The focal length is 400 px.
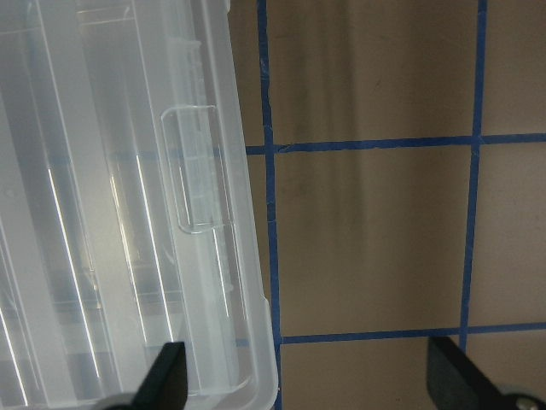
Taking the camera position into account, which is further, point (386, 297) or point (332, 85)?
point (386, 297)

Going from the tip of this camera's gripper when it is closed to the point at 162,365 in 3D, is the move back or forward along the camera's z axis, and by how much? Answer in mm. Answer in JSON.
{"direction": "back", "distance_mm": 33}

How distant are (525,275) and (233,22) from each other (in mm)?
456

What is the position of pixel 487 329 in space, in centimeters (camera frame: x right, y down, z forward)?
(27.0, 15.8, 50.3)

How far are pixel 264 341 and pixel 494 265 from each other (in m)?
0.33

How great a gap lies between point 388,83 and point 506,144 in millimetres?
156

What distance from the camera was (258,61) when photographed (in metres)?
0.43

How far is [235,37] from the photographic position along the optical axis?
422 mm

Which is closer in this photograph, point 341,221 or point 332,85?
point 332,85

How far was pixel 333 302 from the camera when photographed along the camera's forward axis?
0.49m

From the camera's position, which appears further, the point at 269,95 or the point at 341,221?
the point at 341,221

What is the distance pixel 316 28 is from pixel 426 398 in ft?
1.57

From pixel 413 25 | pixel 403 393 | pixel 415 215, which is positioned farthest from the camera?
pixel 403 393

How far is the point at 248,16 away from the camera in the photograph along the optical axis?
419 mm

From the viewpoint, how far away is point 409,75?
17.17 inches

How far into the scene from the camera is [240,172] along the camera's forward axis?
285 millimetres

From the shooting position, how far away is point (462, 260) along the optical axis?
482 mm

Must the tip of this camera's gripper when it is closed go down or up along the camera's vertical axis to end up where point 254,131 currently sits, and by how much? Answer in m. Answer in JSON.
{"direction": "up", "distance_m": 0.139}

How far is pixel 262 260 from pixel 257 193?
81mm

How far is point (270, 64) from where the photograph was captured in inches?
16.91

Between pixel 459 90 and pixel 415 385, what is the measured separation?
1.221 feet

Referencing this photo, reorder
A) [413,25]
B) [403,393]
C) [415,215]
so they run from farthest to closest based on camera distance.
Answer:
1. [403,393]
2. [415,215]
3. [413,25]

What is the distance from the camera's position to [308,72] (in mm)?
432

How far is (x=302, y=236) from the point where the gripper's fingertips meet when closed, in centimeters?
31.2

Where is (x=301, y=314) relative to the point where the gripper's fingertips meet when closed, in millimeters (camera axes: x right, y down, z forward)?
(21, 78, 332)

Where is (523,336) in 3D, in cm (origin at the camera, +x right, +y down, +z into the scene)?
(31.9, 16.8, 50.6)

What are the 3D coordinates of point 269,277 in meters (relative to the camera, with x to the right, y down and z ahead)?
(-0.007, 0.087, 0.480)
